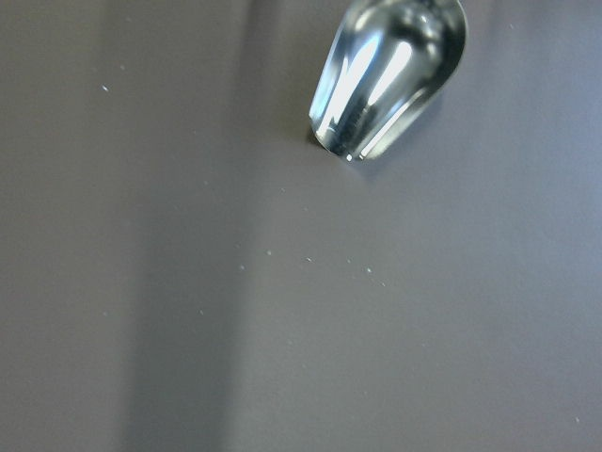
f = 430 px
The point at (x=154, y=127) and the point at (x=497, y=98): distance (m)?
0.297 meters
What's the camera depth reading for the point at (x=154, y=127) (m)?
0.376 meters
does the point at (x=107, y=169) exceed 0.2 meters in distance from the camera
yes
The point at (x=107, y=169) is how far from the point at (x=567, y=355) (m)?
0.429 meters
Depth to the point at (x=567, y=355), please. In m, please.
0.376 meters
